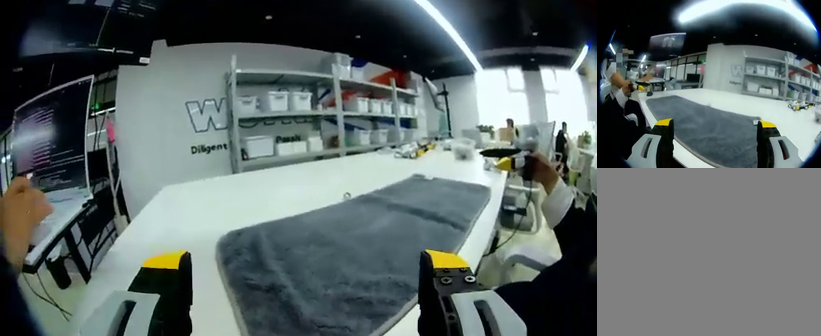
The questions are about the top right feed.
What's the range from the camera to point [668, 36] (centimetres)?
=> 67.6 cm
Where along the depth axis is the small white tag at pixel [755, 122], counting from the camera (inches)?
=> 11.2 in
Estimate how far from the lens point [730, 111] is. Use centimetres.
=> 43.8 cm
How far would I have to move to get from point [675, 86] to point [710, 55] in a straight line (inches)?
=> 77.2 in
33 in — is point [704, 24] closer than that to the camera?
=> No
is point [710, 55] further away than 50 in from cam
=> Yes
